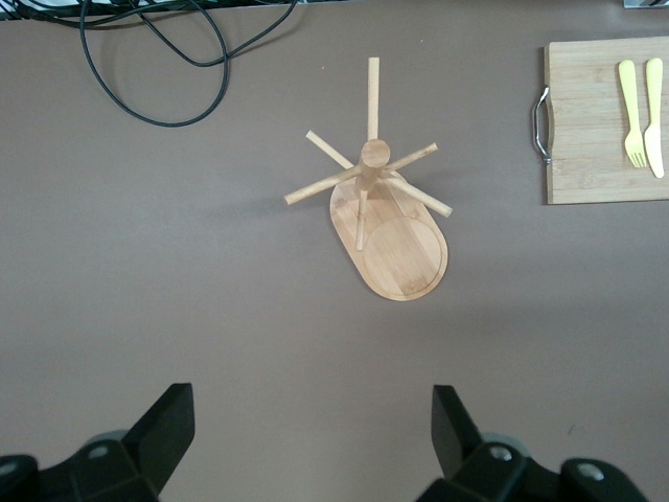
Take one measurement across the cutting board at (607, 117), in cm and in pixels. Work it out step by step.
Physical size ≈ 23.7 cm
Edge pixels: (606, 40), (609, 201)
Size in the image = sqrt((609 - 606)^2 + (201 - 40)^2) = 161 px
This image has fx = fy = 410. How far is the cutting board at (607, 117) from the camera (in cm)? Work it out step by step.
Distance from the camera = focal length * physical size / size in the image = 410 * 23.7 / 161 = 60.4 cm
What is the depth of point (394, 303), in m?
0.631
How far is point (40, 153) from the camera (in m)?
0.626
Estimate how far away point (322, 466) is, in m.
0.645
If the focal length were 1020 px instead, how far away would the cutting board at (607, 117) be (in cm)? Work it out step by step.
Distance from the camera = focal length * physical size / size in the image = 1020 * 23.7 / 161 = 150.1 cm
